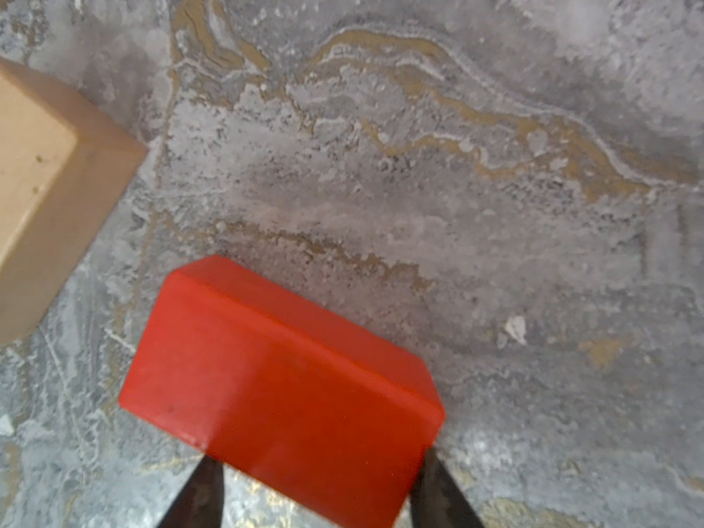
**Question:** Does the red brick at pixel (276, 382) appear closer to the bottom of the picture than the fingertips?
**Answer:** No.

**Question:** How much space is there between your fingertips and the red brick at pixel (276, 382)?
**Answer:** About 1.1 inches.

